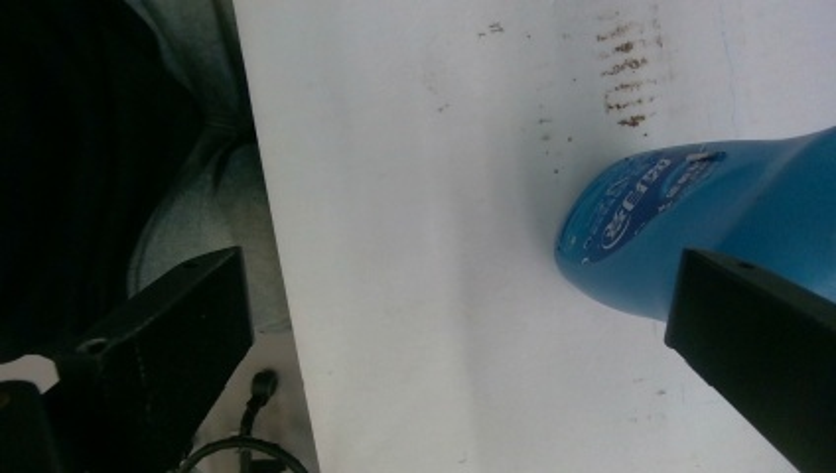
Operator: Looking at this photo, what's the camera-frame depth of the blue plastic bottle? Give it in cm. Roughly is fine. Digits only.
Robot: 13
